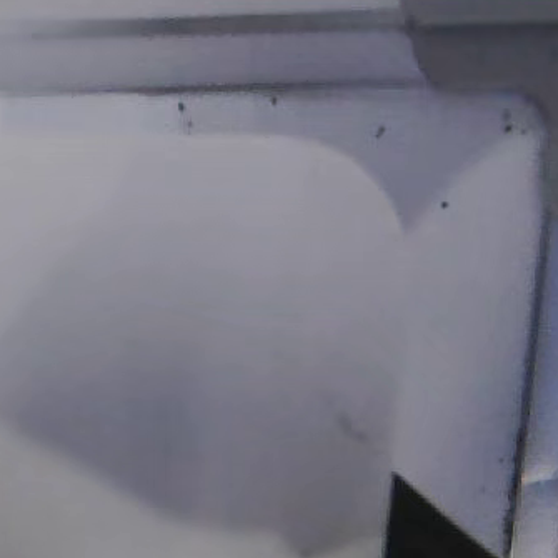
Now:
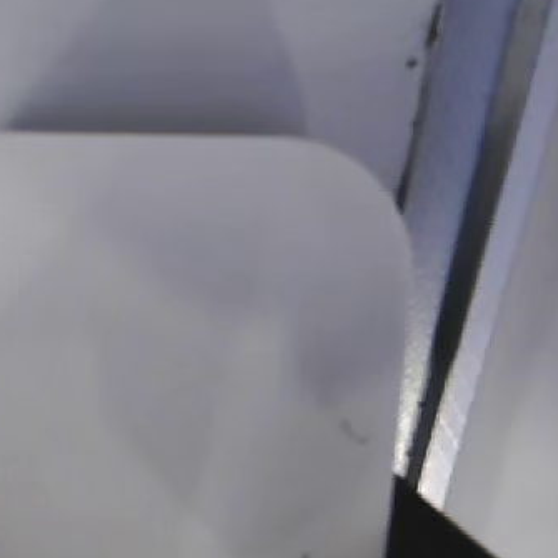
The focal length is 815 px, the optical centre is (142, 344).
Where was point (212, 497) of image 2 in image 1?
out of view
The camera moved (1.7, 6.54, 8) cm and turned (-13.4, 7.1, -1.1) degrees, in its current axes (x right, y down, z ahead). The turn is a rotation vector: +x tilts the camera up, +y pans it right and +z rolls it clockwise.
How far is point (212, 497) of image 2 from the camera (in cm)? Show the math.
Match in image 1: out of view, so can't triangulate
Depth by eye ~ 9.5 cm
